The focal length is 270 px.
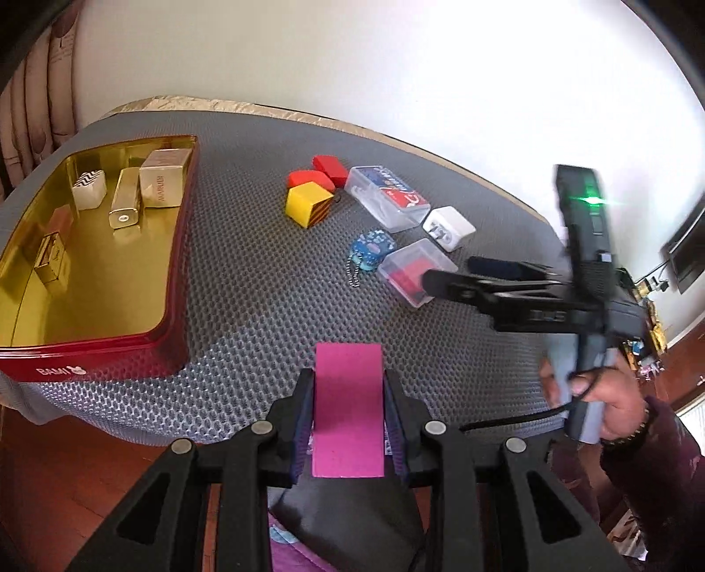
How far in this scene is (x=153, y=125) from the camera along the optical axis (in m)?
0.30

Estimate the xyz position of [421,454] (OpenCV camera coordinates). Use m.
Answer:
(0.021, 0.044, 0.067)

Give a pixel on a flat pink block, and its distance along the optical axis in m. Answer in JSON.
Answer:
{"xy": [348, 409], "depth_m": 0.104}

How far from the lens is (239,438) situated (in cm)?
6.7

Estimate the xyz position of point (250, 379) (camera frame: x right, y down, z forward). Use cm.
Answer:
(-6.3, 5.1, 16.2)

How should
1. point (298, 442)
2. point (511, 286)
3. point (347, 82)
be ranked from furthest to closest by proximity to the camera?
point (347, 82), point (511, 286), point (298, 442)

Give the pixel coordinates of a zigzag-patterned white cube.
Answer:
(89, 188)

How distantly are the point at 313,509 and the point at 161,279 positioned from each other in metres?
0.20

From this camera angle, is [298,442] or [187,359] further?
[187,359]

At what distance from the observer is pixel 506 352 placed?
0.830ft

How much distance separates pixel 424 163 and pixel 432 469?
53.0 centimetres

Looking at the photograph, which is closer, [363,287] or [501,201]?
[363,287]

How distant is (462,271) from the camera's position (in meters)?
0.30

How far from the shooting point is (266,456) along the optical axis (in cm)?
6.6

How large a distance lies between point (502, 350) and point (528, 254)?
27.8 cm

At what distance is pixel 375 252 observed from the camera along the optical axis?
0.23 m

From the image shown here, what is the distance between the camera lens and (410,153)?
474 mm

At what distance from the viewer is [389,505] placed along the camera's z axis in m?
0.14

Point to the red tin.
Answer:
[110,357]

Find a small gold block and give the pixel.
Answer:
[52,263]

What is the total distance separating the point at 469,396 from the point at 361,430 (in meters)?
0.15

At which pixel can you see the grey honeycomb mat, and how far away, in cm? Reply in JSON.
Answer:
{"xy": [247, 299], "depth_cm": 19.4}
